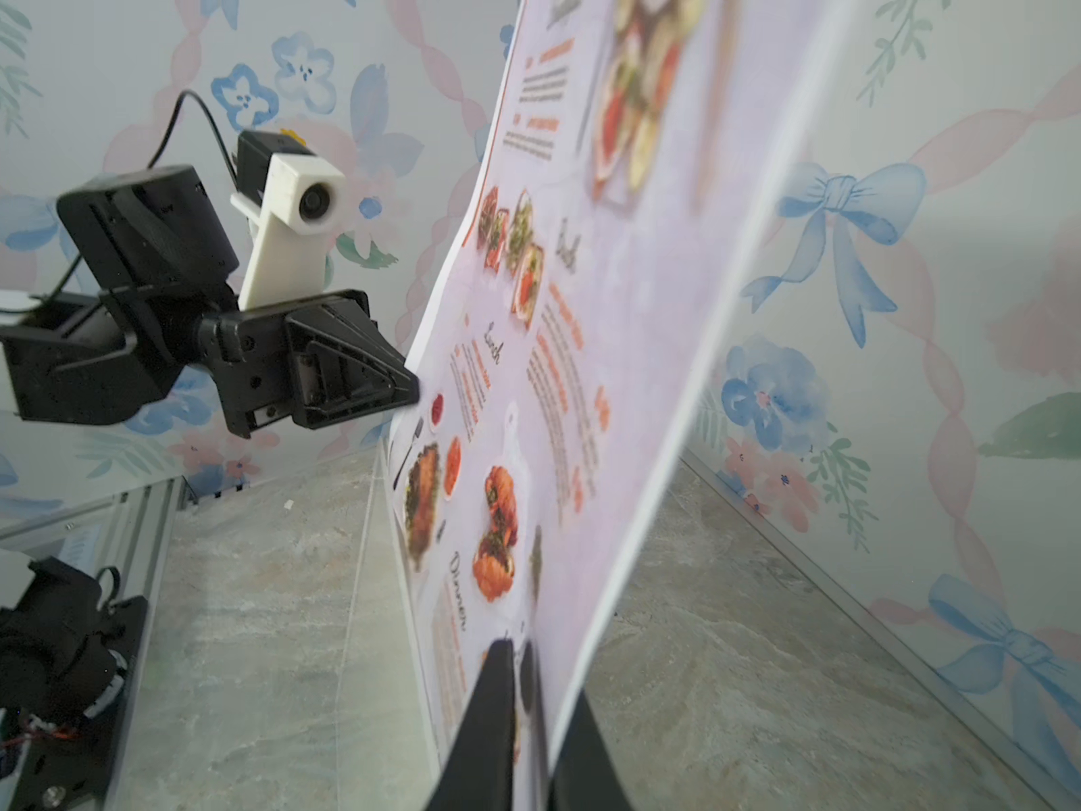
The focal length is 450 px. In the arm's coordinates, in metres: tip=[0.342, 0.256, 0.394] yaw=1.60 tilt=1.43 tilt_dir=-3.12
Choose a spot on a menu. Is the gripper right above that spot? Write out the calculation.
Menu: at (517, 561)
Going straight down, the gripper lands at: (544, 664)
Gap right in the picture ≈ -0.007 m
Gap up in the picture ≈ 0.021 m
Picture right, in the arm's axes = (cos(yaw), sin(yaw)) = (cos(1.60), sin(1.60)) = (-0.029, 1.000)
Picture up, in the arm's axes = (-sin(yaw), cos(yaw)) = (-1.000, -0.029)
Move = gap right * picture right + gap up * picture up = -0.007 * (-0.029, 1.000) + 0.021 * (-1.000, -0.029) = (-0.021, -0.008) m
Target = tip + move = (0.342, 0.256) + (-0.021, -0.008) = (0.321, 0.248) m
Length of the move = sqrt((-0.021)^2 + (-0.008)^2) = 0.022 m
Lined up (within 0.02 m)? 0.022 >= 0.02, so no
